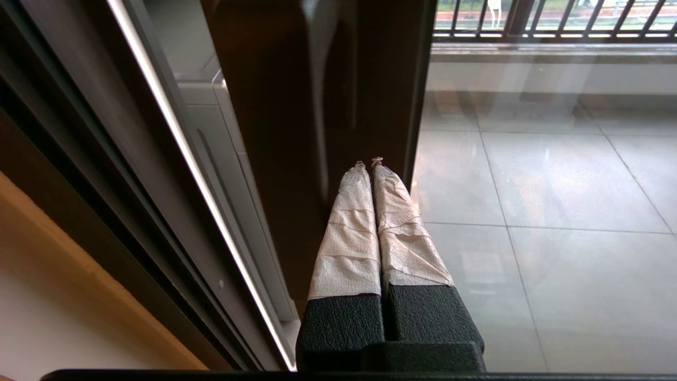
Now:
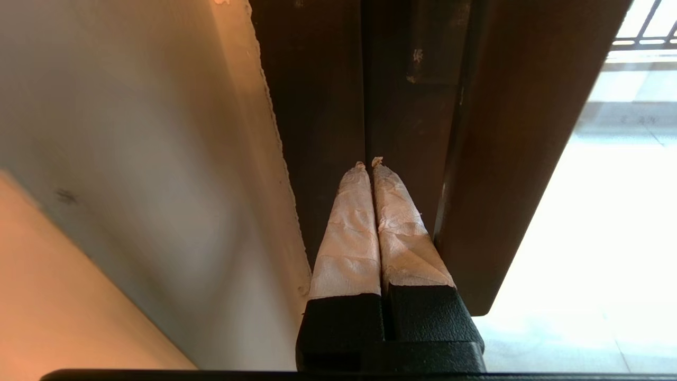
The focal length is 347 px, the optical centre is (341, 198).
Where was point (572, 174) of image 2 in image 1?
[520, 168]
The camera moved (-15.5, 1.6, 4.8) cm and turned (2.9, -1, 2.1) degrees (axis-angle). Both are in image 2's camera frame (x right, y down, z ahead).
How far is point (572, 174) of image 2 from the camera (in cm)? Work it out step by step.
In image 1: (520, 168)
Lens distortion: small
With the camera's turn undone = (520, 168) rotated by (-2.9, 1, -2.1) degrees = (526, 179)
Disparity in x = 526 - 572 = -46 px
Pixels from centre = 526 - 341 = 185 px
Depth = (focal length * move right - pixels from centre * move ahead) / disparity = (347 * (-15.5) - 185 * 4.8) / (-46) = (-5378.5 - 888) / (-46) = -6266.5 / (-46) = 136.2 cm
